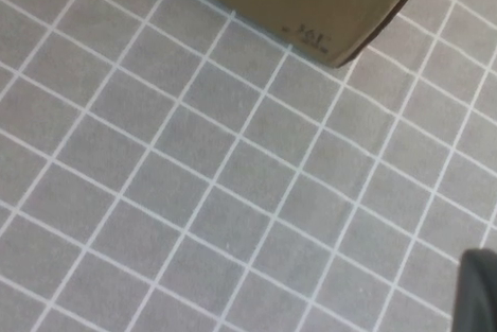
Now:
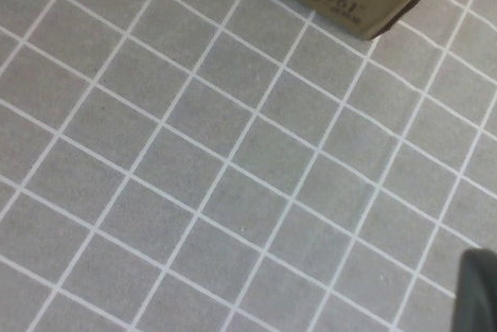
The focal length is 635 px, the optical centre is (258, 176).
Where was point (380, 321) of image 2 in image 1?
[360, 331]
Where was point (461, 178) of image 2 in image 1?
[435, 195]
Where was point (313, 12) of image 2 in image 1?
[290, 42]
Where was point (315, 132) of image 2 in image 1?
[295, 153]
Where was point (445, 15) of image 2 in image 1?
[417, 43]
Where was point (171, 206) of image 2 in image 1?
[159, 225]
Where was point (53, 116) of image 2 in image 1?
[47, 142]
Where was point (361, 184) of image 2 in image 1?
[341, 201]
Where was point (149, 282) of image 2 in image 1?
[139, 297]
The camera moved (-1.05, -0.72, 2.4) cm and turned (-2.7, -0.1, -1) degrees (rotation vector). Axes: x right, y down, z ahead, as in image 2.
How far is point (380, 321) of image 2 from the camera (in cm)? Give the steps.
In image 1: (360, 331)
Lens distortion: small
With the camera's turn undone = (360, 331) rotated by (2.7, 0.1, 1) degrees = (358, 301)
Shift in x = 358 - 380 = -22 px
Pixels from centre = 358 - 258 = 100 px
Depth = (focal length · move right - pixels from centre · move ahead) / shift = (635 · (-1.05) - 100 · 2.4) / (-22) = (-666.75 - 240) / (-22) = -906.75 / (-22) = 41.2 cm
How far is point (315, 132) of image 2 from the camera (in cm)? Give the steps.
In image 1: (295, 153)
Lens distortion: small
With the camera's turn undone = (295, 153) rotated by (2.7, 0.1, 1) degrees = (297, 124)
Shift in x = 297 - 315 = -18 px
Pixels from centre = 297 - 258 = 39 px
Depth = (focal length · move right - pixels from centre · move ahead) / shift = (635 · (-1.05) - 39 · 2.4) / (-18) = (-666.75 - 93.6) / (-18) = -760.35 / (-18) = 42.2 cm
